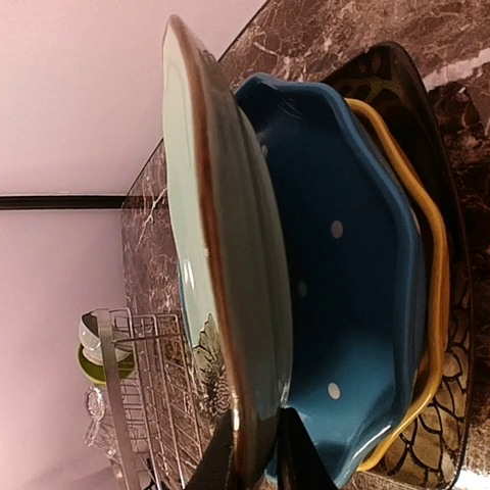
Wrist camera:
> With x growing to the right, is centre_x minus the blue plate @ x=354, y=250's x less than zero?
Yes
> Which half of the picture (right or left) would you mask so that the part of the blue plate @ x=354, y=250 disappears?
Right
